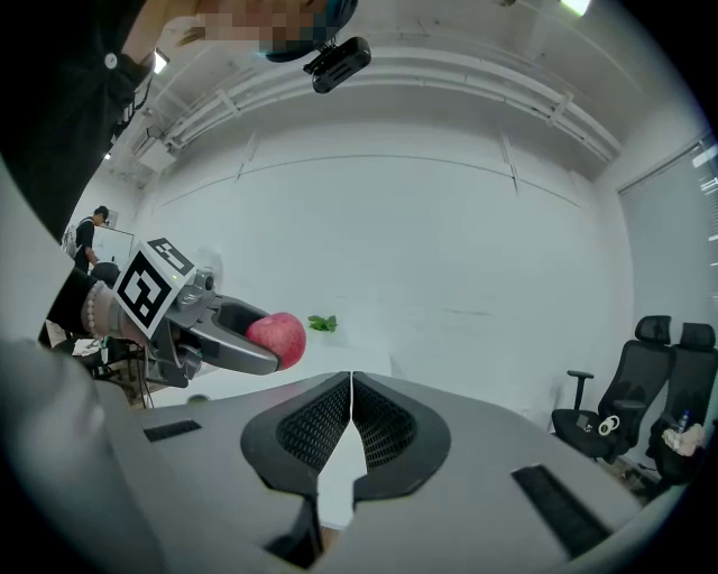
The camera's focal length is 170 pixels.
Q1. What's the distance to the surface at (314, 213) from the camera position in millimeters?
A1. About 1077 millimeters.

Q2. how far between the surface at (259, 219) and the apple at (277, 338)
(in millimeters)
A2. About 1321 millimeters.

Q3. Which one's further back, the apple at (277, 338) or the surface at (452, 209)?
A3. The surface at (452, 209).

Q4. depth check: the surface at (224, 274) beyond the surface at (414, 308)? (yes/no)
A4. Yes.

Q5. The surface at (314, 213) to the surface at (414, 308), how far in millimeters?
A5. About 889 millimeters.

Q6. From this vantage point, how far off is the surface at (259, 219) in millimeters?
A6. About 1154 millimeters.

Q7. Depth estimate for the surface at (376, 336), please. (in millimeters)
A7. About 979 millimeters.

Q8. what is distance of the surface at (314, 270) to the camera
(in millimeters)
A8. About 1054 millimeters.

